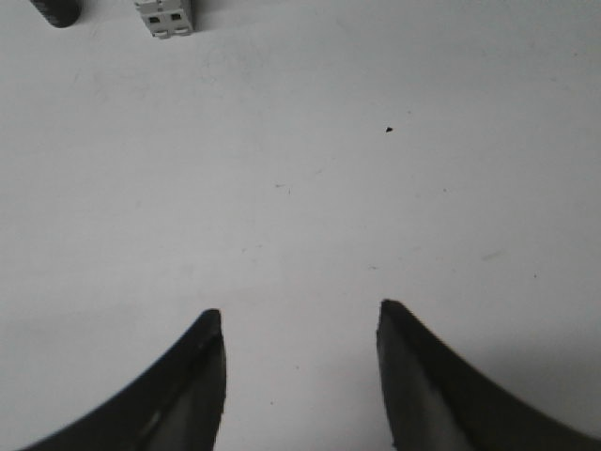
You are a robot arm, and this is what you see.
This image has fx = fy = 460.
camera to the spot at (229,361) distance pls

Roughly 316 mm from the viewpoint.

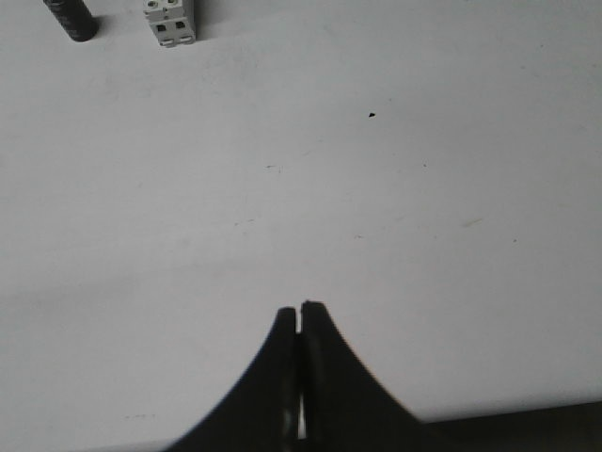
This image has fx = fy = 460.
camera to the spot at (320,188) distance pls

Roughly 366 mm from the viewpoint.

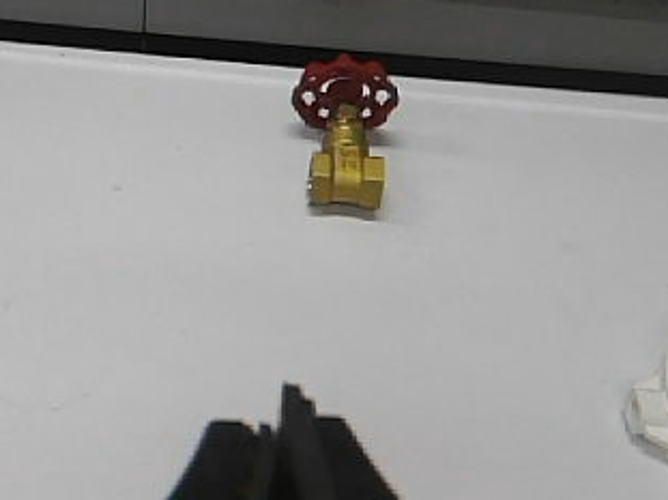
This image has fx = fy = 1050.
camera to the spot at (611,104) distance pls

Roughly 590 mm from the viewpoint.

